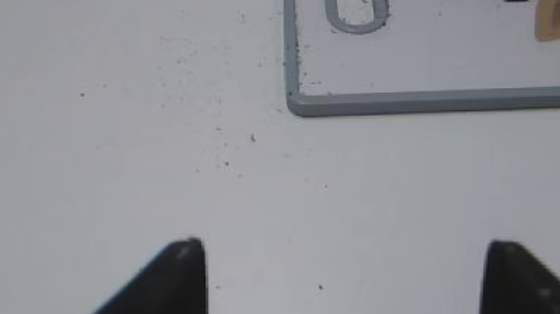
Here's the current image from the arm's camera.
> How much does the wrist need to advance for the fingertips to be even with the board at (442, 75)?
31.4 centimeters
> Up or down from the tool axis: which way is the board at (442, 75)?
down
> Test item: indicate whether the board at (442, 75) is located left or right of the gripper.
right
